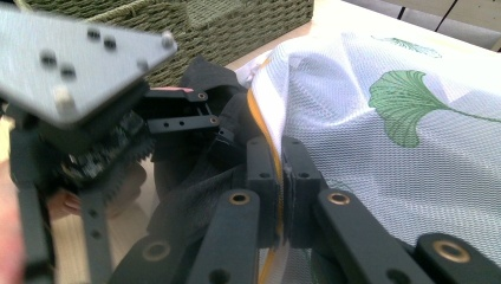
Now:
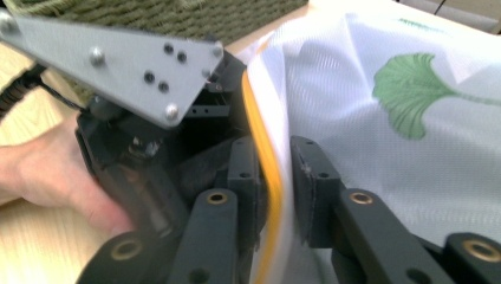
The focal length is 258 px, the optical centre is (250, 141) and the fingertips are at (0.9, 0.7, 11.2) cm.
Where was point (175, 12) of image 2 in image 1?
[185, 32]
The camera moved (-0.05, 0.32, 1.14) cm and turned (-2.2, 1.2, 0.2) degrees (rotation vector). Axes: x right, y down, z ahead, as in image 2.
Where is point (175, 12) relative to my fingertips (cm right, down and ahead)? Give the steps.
Match in image 1: (185, 32)
Lens distortion: small
With the camera's turn undone = (185, 32) rotated by (2.2, -1.2, -0.2) degrees = (178, 20)
Disparity in y = 20 - 12 = 8 px, too small to triangulate
Depth by eye ≈ 29.2 cm
Right of the camera = (x - centre x) * depth / focal length = (175 - 250) * 29.2 / 258 = -8.5 cm
Down from the camera = (y - centre y) * depth / focal length = (12 - 141) * 29.2 / 258 = -14.6 cm
Offset = (right, down, depth) - fingertips = (-8.5, -14.6, 29.2) - (0.9, 0.7, 11.2) = (-9.4, -15.3, 18.0) cm
If I closed now, would that point be between the fingertips? no
